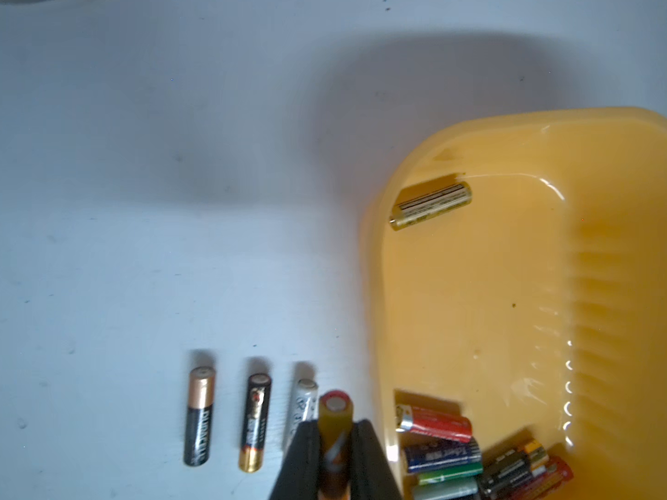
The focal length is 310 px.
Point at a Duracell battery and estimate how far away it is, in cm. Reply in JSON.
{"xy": [201, 388], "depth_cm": 16.6}
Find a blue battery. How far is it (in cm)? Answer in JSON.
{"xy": [443, 453], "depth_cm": 19.2}
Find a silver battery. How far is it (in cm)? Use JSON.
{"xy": [305, 392], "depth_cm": 17.5}
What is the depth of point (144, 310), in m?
0.169
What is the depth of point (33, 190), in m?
0.155
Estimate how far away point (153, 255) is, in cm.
16.7
